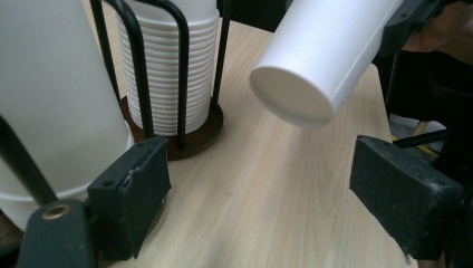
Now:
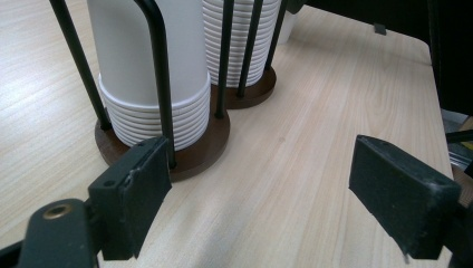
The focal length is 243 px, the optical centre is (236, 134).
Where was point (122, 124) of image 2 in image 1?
[13, 213]
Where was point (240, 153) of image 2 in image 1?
[179, 219]
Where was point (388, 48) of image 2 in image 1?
hidden
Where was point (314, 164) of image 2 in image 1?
[263, 222]
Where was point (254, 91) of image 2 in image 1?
[198, 137]
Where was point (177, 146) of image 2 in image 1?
hidden
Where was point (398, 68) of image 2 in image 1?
[351, 94]
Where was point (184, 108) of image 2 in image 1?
hidden
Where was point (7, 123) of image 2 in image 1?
out of view
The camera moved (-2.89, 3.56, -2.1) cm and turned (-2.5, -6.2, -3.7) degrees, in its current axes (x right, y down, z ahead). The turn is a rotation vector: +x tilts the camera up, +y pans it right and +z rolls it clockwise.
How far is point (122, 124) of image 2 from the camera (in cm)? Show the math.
Match in image 1: (13, 213)
Lens distortion: small
With the camera's turn undone = (13, 213) rotated by (2.5, 6.2, 3.7) degrees = (56, 183)
Disparity in x = 56 − 122 = -66 px
Pixels from centre = 56 − 236 = -180 px
Depth = (focal length × move right − pixels from centre × move ahead) / disparity = (243 × (-2.89) − (-180) × (-2.1)) / (-66) = (-702.27 − 378) / (-66) = -1080.27 / (-66) = 16.4 cm
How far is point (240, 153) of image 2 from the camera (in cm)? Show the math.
Match in image 1: (179, 219)
Lens distortion: small
With the camera's turn undone = (179, 219) rotated by (2.5, 6.2, 3.7) degrees = (202, 203)
Disparity in y = 203 − 153 = 50 px
Pixels from centre = 203 − 134 = 69 px
Depth = (focal length × move down − pixels from centre × move ahead) / disparity = (243 × 3.56 − 69 × (-2.1)) / 50 = (865.08 − (-144.9)) / 50 = 1009.98 / 50 = 20.2 cm
